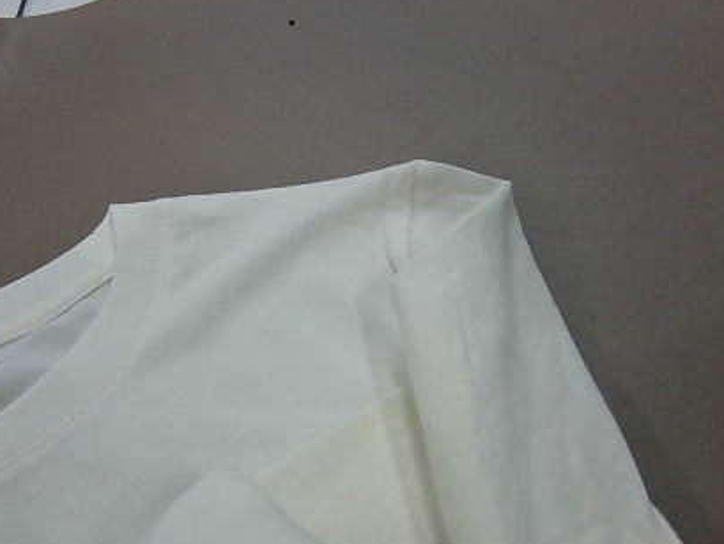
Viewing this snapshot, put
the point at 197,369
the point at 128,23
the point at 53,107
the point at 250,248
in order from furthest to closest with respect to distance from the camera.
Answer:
the point at 128,23 → the point at 53,107 → the point at 250,248 → the point at 197,369

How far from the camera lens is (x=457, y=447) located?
0.888 ft

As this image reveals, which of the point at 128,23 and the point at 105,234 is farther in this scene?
the point at 128,23

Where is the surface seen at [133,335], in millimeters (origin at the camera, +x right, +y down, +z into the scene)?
(-91, 25, 325)

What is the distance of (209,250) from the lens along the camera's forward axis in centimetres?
34.6

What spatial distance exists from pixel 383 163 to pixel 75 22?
20.5 centimetres

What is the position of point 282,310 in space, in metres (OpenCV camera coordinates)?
(-0.032, 0.015, 0.326)

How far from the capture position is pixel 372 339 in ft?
1.04

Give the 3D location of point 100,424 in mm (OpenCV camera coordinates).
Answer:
(-97, 56, 303)

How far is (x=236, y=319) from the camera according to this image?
1.068 ft

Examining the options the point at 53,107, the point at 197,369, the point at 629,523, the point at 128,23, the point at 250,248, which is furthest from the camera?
the point at 128,23

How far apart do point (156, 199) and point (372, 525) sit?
0.18 meters

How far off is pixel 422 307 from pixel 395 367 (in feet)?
0.10

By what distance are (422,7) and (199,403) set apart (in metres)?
0.24

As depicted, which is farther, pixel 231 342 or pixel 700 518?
pixel 231 342

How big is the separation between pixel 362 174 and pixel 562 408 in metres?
0.13

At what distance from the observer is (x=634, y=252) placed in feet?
1.08

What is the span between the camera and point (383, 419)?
0.29 meters

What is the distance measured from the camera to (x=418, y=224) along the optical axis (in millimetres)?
348

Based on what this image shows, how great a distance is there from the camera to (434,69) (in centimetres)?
40.3

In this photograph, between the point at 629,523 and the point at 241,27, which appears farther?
the point at 241,27

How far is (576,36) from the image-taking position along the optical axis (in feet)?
1.34

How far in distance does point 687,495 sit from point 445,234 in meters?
0.12
